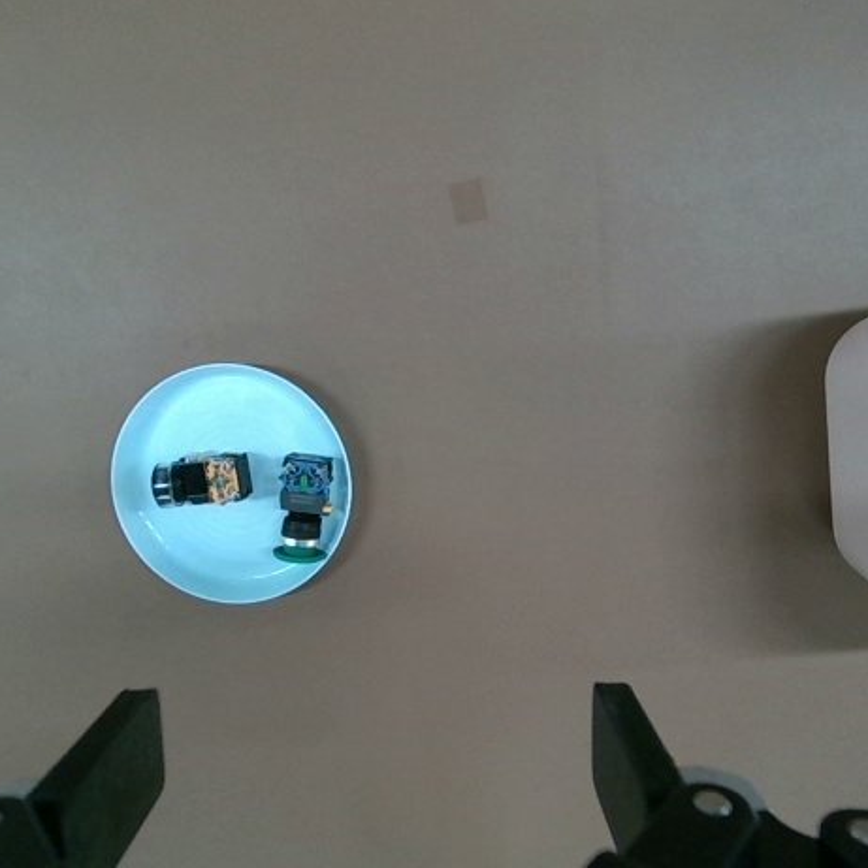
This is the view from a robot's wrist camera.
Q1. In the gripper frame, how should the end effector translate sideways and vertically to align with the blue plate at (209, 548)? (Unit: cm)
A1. left by 16.1 centimeters, down by 7.1 centimeters

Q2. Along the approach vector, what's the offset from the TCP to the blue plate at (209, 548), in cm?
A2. 40.2 centimeters

